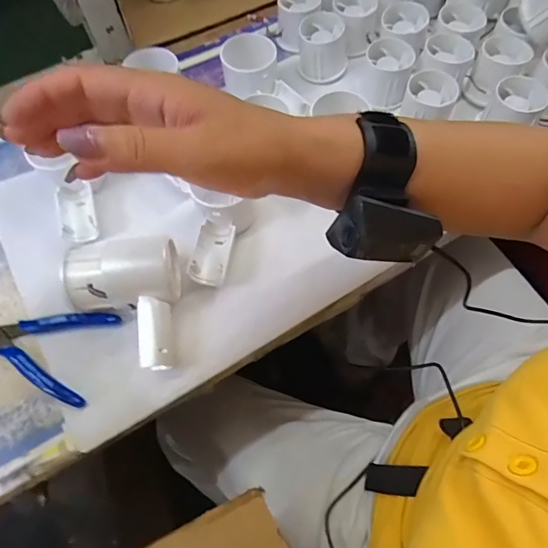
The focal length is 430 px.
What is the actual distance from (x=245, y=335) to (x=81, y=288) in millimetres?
141

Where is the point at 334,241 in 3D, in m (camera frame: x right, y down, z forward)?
(0.035, -0.019, 0.248)

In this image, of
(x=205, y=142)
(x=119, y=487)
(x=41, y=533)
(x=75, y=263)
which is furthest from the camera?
(x=119, y=487)

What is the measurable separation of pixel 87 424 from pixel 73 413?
1.5 cm

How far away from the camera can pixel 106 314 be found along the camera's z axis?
377 mm

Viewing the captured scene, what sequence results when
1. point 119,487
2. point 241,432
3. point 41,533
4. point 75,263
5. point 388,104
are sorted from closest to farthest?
point 75,263 → point 388,104 → point 241,432 → point 41,533 → point 119,487

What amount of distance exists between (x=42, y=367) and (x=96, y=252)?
0.353 feet

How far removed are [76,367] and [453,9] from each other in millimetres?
536

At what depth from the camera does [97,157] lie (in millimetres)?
186

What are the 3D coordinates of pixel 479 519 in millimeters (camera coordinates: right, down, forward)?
(102, 122, 213)

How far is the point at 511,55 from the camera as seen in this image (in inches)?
17.64

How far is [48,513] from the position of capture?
627mm

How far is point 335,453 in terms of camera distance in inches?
19.83

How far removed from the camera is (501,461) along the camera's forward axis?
8.82 inches

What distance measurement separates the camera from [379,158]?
246 millimetres

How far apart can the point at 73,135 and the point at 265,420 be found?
1.425ft

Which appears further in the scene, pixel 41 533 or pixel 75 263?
pixel 41 533

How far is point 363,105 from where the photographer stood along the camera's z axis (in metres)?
0.422

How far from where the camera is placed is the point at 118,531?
665 millimetres

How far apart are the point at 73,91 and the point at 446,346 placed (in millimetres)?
507

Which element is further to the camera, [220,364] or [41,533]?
[41,533]

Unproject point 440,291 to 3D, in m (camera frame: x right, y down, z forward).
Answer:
(0.234, 0.024, 0.603)

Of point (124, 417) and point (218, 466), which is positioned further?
point (218, 466)
